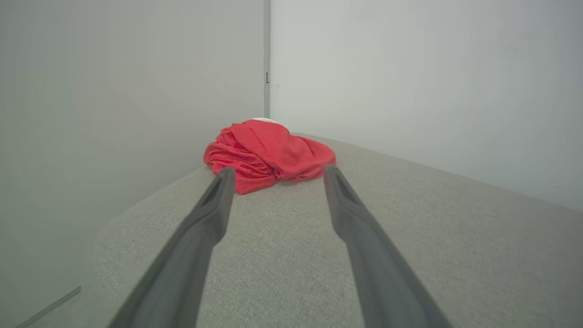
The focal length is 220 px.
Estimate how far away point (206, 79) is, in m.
0.61
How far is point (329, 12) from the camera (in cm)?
64.3
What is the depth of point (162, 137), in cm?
55.5
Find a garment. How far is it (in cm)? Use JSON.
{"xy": [268, 154], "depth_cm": 35.7}
